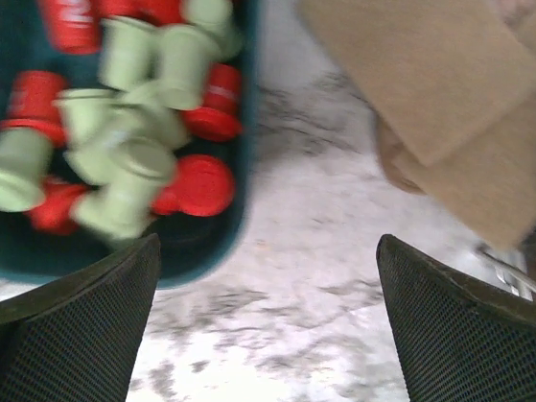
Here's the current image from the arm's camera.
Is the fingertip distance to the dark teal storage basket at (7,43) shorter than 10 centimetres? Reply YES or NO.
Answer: NO.
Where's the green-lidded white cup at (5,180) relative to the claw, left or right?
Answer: Left.
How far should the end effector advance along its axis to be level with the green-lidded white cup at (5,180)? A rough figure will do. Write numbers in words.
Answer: Five centimetres.
